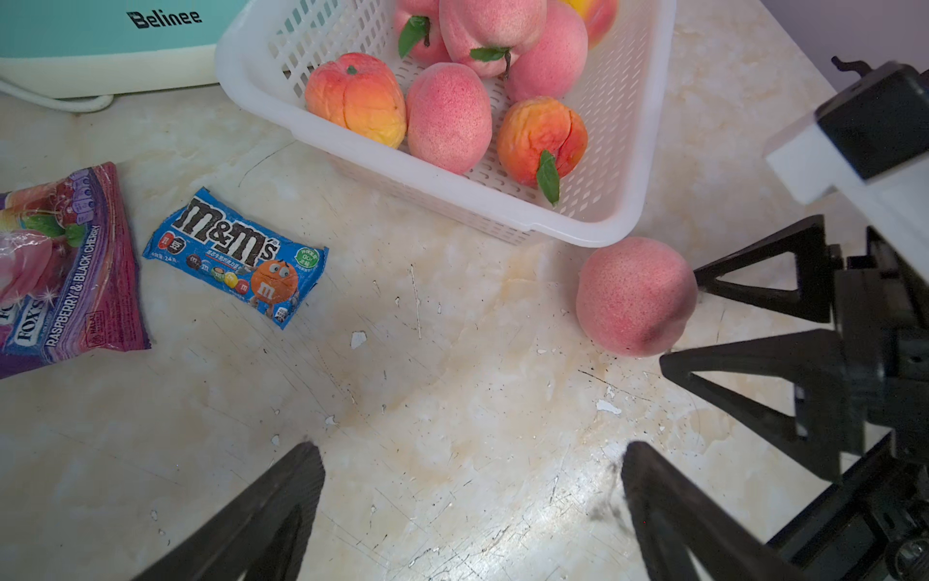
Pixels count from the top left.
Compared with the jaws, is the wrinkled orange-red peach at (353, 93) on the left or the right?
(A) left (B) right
A
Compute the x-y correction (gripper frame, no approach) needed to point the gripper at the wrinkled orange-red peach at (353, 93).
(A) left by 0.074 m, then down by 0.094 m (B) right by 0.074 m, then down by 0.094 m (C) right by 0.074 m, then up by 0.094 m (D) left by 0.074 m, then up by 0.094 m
D
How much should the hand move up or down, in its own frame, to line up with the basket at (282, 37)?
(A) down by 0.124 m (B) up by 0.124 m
B
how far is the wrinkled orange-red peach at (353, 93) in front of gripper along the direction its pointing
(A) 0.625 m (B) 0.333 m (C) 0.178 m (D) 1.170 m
C
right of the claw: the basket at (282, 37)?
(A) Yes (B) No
B
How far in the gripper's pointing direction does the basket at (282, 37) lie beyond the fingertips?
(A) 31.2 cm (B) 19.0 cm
B
